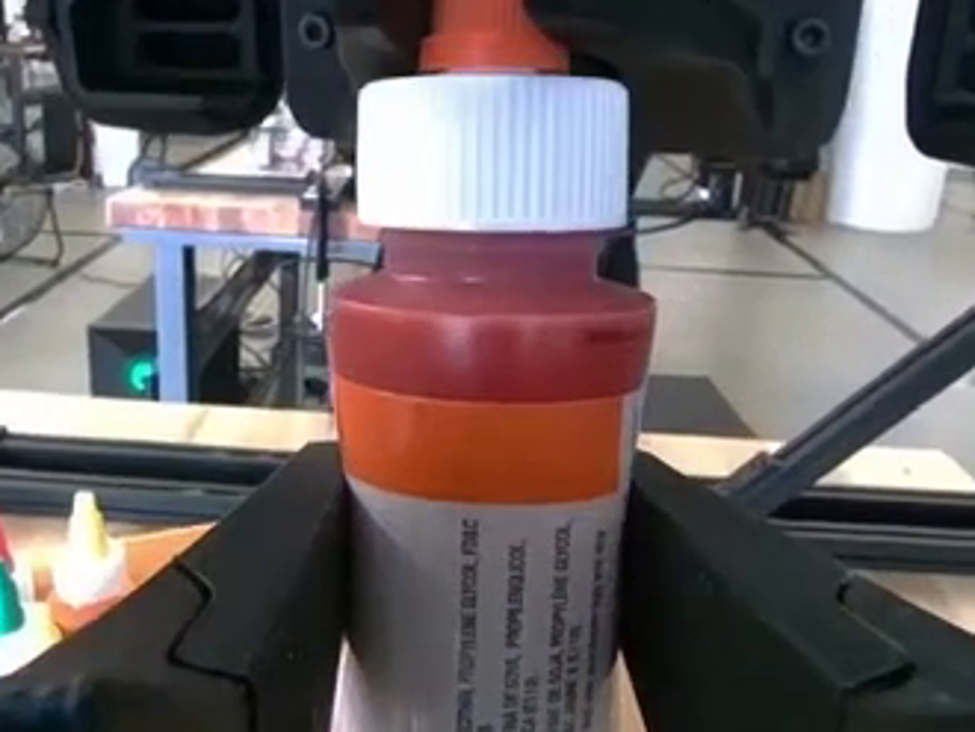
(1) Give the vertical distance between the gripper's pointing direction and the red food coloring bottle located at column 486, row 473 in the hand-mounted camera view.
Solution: Up by 1.3 cm
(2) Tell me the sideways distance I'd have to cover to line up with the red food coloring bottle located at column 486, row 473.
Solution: Left by 0.3 cm
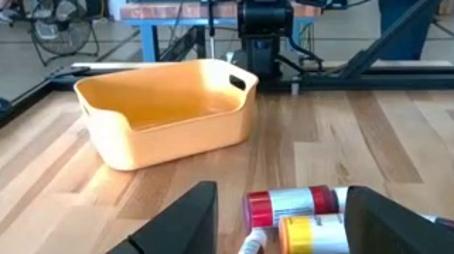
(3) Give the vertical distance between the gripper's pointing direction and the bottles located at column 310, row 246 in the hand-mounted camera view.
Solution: Down by 15.0 cm
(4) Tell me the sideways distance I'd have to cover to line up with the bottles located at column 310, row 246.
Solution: Right by 3.6 cm
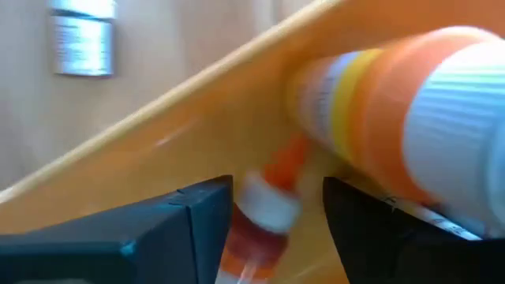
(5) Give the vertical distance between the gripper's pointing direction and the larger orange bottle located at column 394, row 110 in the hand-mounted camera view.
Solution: Up by 4.3 cm
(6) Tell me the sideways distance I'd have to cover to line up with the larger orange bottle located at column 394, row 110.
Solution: Right by 1.8 cm
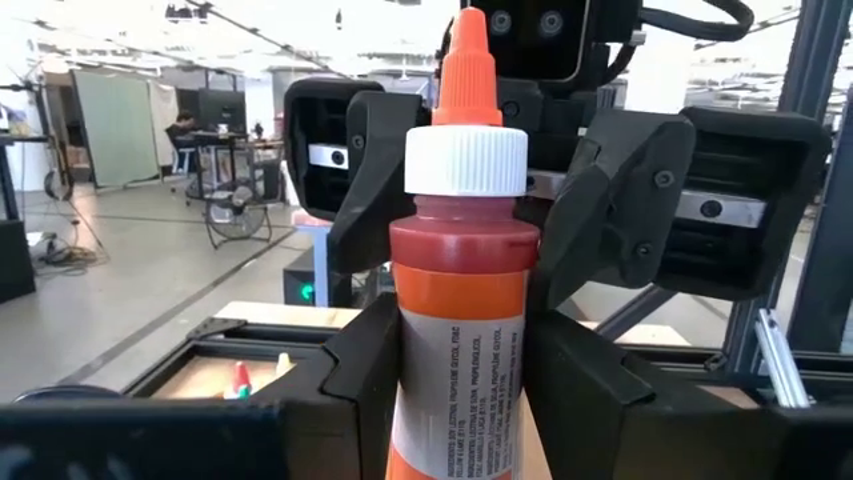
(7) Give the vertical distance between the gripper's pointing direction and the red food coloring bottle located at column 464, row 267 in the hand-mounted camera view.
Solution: Up by 2.1 cm
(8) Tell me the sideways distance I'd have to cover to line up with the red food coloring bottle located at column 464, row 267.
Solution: Left by 0.3 cm
